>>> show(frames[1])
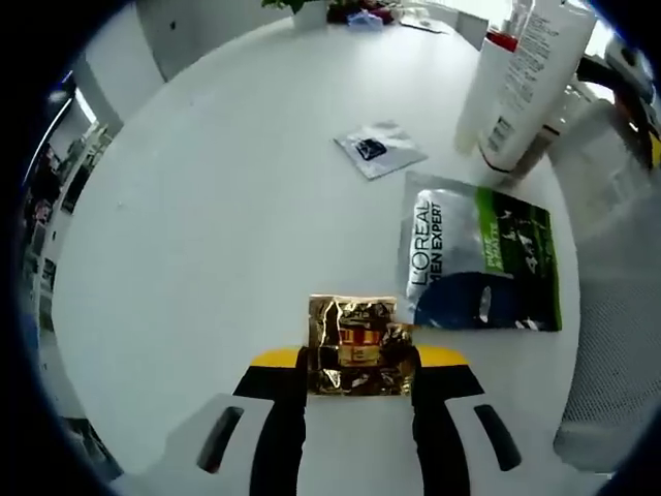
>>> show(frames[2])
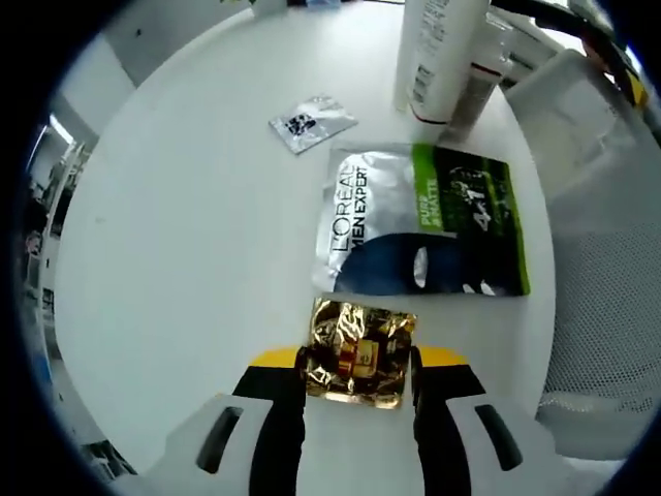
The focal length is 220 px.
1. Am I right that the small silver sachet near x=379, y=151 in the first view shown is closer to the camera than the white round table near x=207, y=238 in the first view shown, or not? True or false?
False.
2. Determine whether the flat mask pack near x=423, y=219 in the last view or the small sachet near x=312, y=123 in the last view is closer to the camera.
flat mask pack
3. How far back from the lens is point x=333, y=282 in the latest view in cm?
13.3
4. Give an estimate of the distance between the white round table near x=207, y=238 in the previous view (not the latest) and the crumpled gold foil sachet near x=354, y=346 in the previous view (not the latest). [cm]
14.3
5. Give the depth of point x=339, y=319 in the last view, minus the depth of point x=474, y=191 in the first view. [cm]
-3.4
